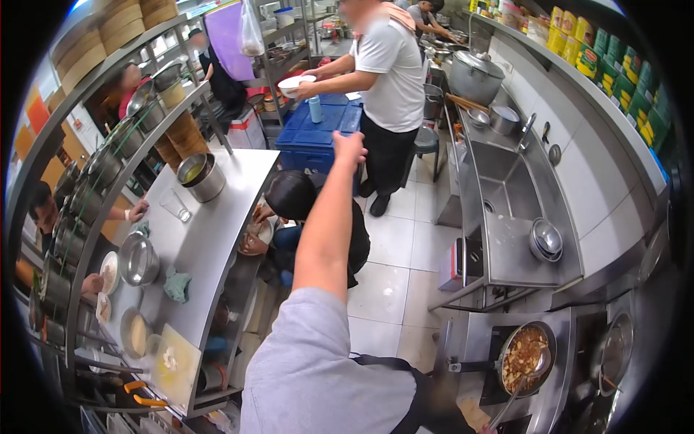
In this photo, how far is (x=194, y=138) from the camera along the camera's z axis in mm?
800

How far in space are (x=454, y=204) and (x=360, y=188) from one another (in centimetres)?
81.2

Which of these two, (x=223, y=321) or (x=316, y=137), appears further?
(x=316, y=137)

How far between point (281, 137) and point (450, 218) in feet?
4.379

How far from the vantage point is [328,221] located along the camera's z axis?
37.8cm

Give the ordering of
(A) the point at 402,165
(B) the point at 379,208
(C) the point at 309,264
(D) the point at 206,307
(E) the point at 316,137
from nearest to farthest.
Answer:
(C) the point at 309,264, (D) the point at 206,307, (A) the point at 402,165, (E) the point at 316,137, (B) the point at 379,208

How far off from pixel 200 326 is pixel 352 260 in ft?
2.464

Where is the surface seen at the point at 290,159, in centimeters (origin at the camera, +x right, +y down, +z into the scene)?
(-43.3, -43.1, 164.3)

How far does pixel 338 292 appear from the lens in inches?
12.37

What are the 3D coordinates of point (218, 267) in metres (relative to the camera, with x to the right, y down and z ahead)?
(-0.459, 0.186, 0.692)

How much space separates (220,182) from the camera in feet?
2.805

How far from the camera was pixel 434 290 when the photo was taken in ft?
4.769

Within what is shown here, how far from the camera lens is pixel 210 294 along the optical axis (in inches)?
24.83

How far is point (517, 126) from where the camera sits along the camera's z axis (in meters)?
0.967

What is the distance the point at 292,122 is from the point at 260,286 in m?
1.222

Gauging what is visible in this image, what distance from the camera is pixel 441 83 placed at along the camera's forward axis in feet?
5.826

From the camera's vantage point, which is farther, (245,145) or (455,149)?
(245,145)

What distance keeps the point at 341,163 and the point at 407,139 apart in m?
0.821

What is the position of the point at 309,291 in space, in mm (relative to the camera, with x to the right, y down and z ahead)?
(-48, 98, 274)

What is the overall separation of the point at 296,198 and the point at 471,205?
0.797 metres

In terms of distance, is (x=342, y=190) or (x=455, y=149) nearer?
(x=342, y=190)

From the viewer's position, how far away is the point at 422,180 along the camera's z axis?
206.0cm

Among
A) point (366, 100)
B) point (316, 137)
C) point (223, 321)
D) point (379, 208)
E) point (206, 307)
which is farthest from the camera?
point (379, 208)
